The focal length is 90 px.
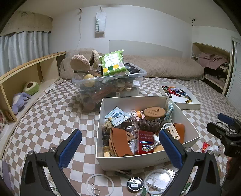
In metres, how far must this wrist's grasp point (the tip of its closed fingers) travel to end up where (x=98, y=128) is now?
0.13

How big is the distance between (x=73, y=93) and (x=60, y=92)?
0.11m

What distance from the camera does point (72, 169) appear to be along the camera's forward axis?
21.0 centimetres

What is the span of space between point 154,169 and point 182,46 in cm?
164.8

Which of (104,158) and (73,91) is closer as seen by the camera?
(104,158)

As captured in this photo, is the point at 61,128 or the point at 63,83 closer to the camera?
the point at 61,128

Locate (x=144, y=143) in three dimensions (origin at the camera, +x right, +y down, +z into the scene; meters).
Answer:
(0.069, 0.110, 0.230)

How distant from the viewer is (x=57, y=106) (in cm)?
48.3

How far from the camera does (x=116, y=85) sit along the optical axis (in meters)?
0.45

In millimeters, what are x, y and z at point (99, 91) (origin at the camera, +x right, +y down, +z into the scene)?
(-96, -54, 432)

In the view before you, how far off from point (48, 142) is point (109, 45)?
116.8 cm

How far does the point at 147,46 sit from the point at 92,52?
3.188ft

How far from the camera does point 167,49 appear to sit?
41.61 inches

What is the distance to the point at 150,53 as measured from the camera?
108.4 centimetres

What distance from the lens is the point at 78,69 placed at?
37.5 centimetres

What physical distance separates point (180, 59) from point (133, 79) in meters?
1.10

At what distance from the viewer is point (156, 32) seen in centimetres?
91.4

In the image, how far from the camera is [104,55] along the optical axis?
42.9cm

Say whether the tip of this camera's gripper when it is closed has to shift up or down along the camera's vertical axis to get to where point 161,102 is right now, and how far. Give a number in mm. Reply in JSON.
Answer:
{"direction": "up", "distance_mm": 41}

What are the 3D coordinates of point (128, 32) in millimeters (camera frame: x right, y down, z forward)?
(108, -902, 916)

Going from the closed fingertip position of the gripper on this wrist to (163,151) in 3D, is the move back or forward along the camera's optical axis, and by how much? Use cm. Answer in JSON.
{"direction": "forward", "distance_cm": 4.7}

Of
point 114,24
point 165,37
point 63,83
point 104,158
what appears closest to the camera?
point 104,158

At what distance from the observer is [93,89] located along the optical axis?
418mm

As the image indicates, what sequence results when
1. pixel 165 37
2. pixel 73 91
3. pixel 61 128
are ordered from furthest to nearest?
pixel 165 37 > pixel 73 91 > pixel 61 128

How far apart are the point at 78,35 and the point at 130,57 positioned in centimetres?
74.6

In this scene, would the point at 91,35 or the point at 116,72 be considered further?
the point at 91,35

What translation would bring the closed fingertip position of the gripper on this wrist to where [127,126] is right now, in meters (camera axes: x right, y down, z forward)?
(0.026, 0.045, 0.185)
